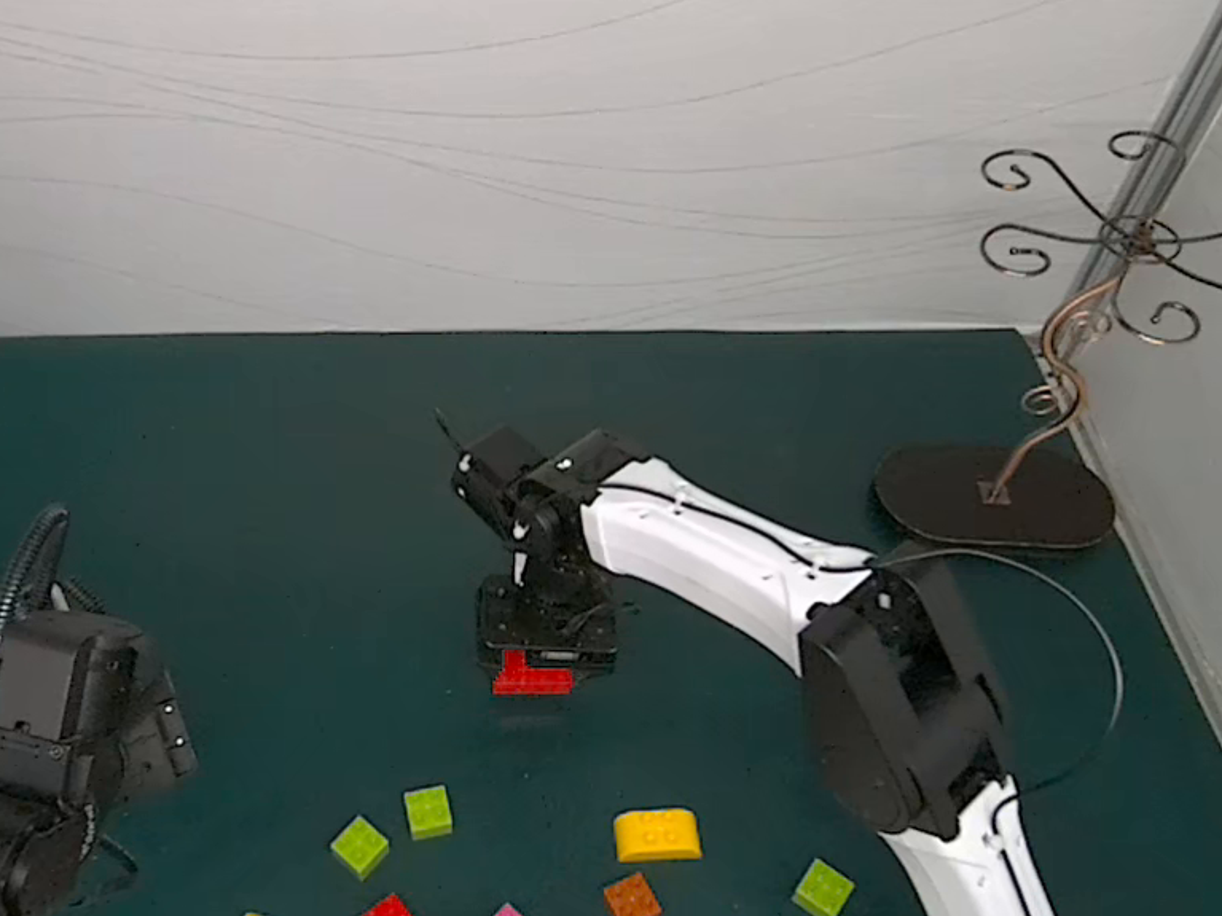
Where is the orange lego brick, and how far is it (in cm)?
(633, 900), 85.3 cm
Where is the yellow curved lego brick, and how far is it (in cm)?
(641, 833), 88.7 cm
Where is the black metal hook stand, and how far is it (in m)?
(953, 493), 1.100 m
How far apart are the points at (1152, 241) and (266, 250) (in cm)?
78.3
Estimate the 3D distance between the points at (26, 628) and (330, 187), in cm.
67.0
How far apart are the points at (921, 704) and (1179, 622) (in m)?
0.64
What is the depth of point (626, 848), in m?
0.89
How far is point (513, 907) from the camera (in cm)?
85.1
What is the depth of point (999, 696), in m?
0.61
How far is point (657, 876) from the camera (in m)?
0.87
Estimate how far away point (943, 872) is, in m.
0.61
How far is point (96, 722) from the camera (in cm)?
57.7
